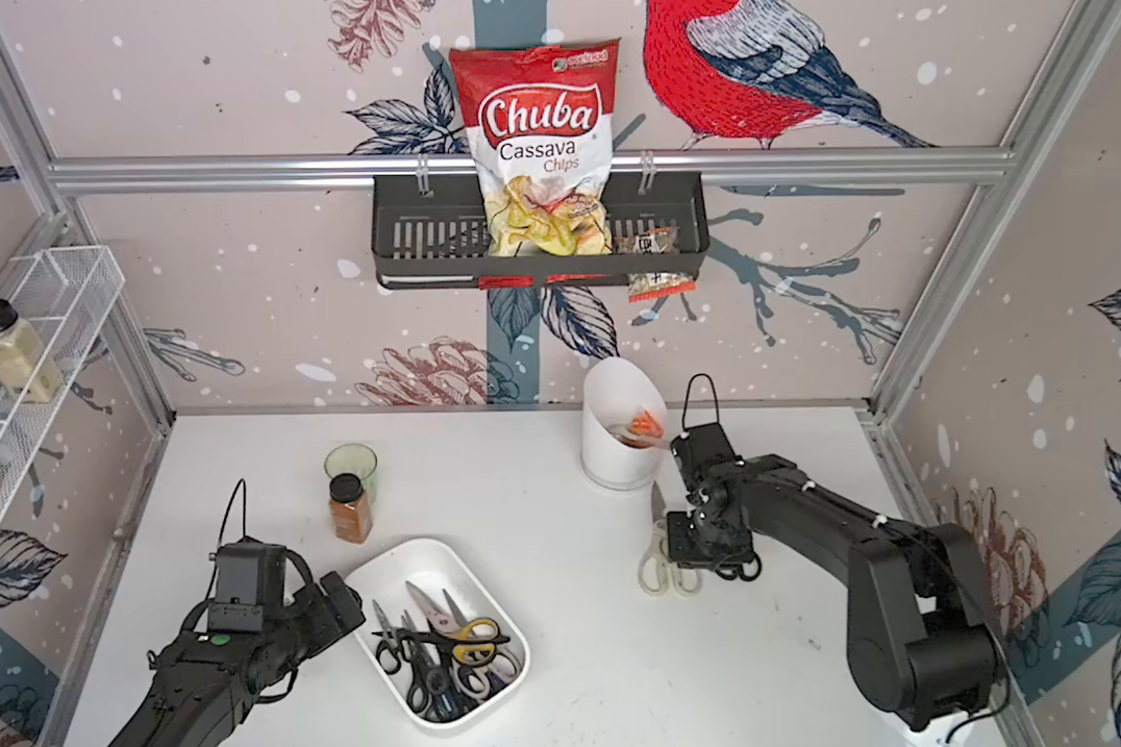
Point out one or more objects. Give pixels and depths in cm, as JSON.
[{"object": "spice jar black lid", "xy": [10, 345], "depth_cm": 74.4}, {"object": "red sweet pepper spice bottle", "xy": [351, 507], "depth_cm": 101.4}, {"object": "green glass cup", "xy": [347, 458], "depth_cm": 109.7}]
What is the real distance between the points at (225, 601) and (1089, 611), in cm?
93.9
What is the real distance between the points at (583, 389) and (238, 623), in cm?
56.0
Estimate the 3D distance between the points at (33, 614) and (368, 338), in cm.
59.7
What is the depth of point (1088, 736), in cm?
87.1
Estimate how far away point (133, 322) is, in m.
1.14
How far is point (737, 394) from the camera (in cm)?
127.2
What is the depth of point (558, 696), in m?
0.92
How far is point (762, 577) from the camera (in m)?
1.03
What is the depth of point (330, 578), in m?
0.82
